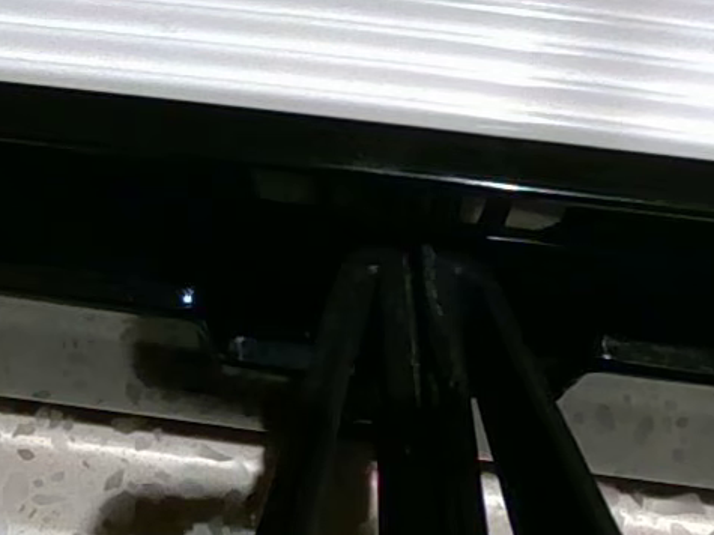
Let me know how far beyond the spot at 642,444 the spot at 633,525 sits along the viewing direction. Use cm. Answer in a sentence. It's 2.2 cm deeper.
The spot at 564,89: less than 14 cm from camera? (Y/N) Y
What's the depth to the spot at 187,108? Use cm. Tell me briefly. Maybe 10.7 cm.
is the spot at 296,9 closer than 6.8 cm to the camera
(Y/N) N
